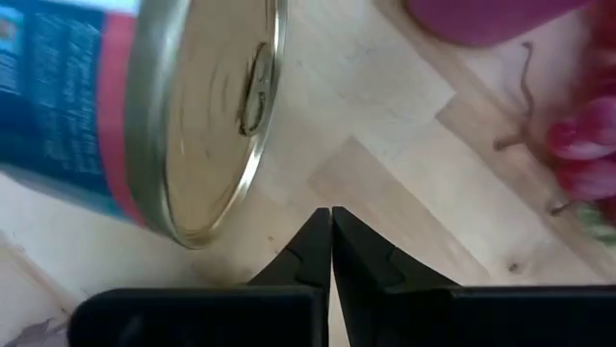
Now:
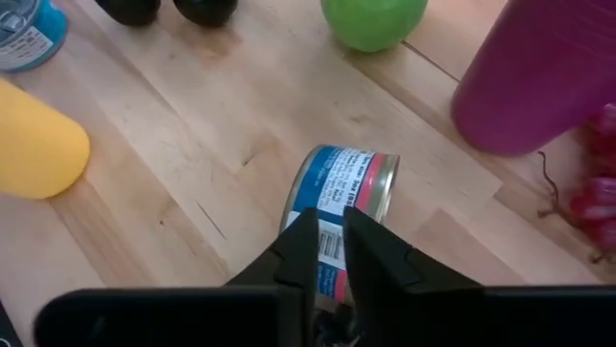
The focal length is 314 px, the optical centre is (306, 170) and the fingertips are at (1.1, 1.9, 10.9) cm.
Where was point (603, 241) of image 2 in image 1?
[579, 191]
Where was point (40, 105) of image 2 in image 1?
out of view
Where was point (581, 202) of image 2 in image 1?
[569, 135]
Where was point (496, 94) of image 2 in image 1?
out of view
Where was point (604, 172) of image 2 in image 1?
[612, 81]
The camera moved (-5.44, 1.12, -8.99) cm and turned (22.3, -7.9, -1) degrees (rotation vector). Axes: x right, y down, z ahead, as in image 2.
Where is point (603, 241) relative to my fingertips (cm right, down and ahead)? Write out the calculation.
Same point in image 1: (579, 191)
Lens distortion: small
Without the rotation = (579, 191) rotated by (-22.3, 7.9, 1) degrees = (709, 346)
Disparity in x = 709 - 603 = 106 px
Pixels from centre = 709 - 306 = 403 px
Depth = (focal length * move right - pixels from centre * move ahead) / disparity = (314 * (-5.44) - 403 * (-8.99)) / 106 = (-1708.16 - (-3622.97)) / 106 = 1914.81 / 106 = 18.1 cm
Right of the camera: about 17.4 cm
Down from the camera: about 4.1 cm
From the fingertips = (right, down, depth) - fingertips = (17.4, 4.1, 18.1) - (1.1, 1.9, 10.9) = (16.3, 2.2, 7.2) cm
Between the fingers? no
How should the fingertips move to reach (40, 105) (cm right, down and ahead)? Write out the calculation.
Same point in image 1: out of view, so can't triangulate
Depth: about 22.9 cm
Right of the camera: about -19.6 cm
Down from the camera: about -4.8 cm
From the fingertips = (right, down, depth) - fingertips = (-19.6, -4.8, 22.9) - (1.1, 1.9, 10.9) = (-20.7, -6.7, 12.0) cm
Between the fingers? no
